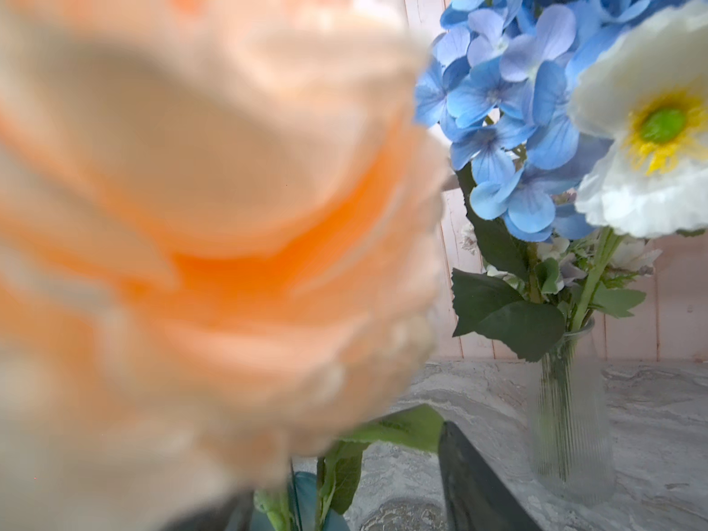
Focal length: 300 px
**Question:** If the gripper stays put, must the broad leaf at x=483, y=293 move to the right to align with it? Reply YES or NO.
**Answer:** NO.

**Question:** Quick check: does the vase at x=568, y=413 need to move right to match the stationary gripper's horizontal position? Reply YES or NO.
**Answer:** NO.

**Question:** To reach the broad leaf, which vertical direction in the picture must the vase travel?
**Answer:** Up.

